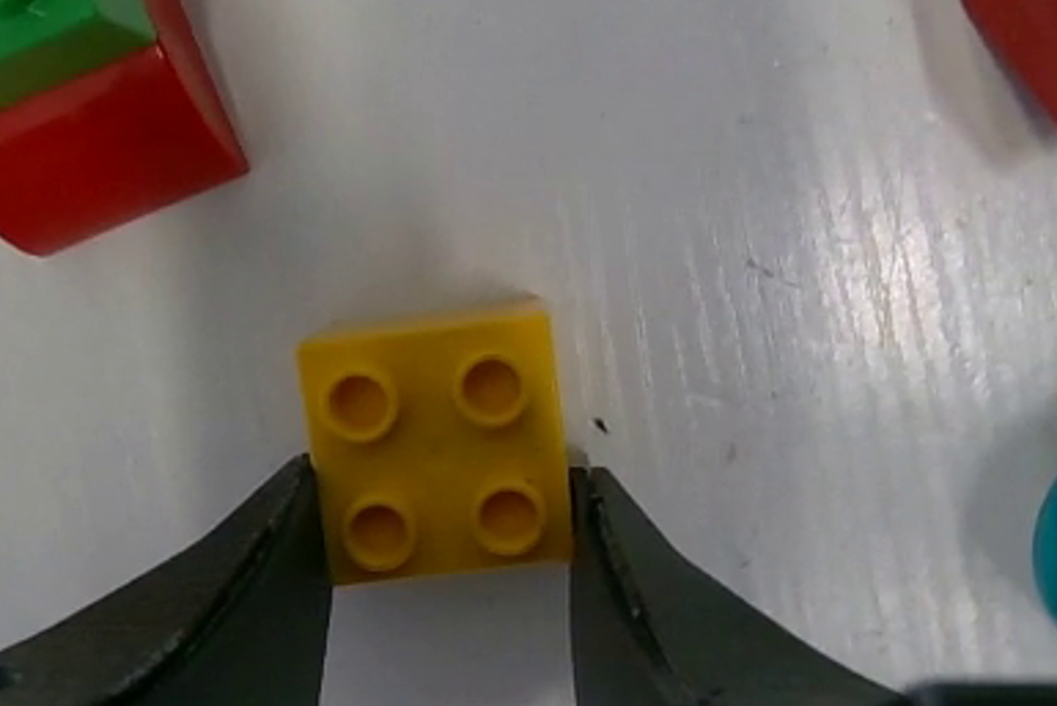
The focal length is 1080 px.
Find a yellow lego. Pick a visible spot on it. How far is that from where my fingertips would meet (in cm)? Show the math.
Where the fingertips would meet: at (453, 489), depth: about 14.9 cm
Yellow lego: at (429, 410), depth: about 13.0 cm
Ahead = object depth - fingertip depth = 13.0 - 14.9 = -1.9 cm
Right of the fingertips: about -0.2 cm
Down from the fingertips: about -1.2 cm
Total distance = sqrt(ahead^2 + right^2 + down^2) = sqrt((-1.9)^2 + (-0.2)^2 + (-1.2)^2) = 2.3 cm
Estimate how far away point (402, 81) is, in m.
0.143
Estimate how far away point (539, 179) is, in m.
0.145
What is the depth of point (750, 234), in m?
0.146
